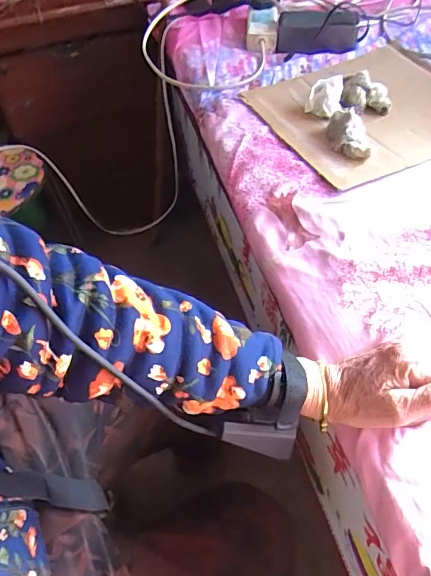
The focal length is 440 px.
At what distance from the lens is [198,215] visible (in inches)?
52.91

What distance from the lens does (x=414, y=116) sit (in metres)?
0.62

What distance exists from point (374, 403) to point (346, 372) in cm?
3.4

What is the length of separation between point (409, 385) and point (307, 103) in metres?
0.44

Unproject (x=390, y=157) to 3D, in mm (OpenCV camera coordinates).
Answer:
(228, -170, 570)

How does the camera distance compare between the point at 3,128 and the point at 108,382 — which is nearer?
the point at 108,382

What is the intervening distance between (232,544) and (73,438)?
0.21m

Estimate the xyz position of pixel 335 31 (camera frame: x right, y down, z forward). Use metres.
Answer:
(0.202, -0.430, 0.737)

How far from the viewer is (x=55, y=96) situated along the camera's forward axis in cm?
97.0

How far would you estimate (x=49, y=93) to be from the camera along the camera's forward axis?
961mm

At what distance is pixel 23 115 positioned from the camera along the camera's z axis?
0.98m

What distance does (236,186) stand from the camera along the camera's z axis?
562 millimetres

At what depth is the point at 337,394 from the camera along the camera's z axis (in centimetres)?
35.7

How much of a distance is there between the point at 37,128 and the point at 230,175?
649 mm

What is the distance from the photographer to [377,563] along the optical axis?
1.594 feet

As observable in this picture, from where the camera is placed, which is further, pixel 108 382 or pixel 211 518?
pixel 211 518

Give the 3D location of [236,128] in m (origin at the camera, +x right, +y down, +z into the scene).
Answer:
(0.030, -0.225, 0.619)

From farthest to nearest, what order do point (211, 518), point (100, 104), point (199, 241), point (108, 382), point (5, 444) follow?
point (199, 241) > point (100, 104) > point (211, 518) > point (5, 444) > point (108, 382)

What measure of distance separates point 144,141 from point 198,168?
0.479ft

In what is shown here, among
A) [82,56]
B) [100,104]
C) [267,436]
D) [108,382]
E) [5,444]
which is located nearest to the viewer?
[108,382]

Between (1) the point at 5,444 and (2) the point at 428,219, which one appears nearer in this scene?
(1) the point at 5,444

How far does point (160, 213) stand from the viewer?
4.153ft

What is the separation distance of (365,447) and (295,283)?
17.4cm
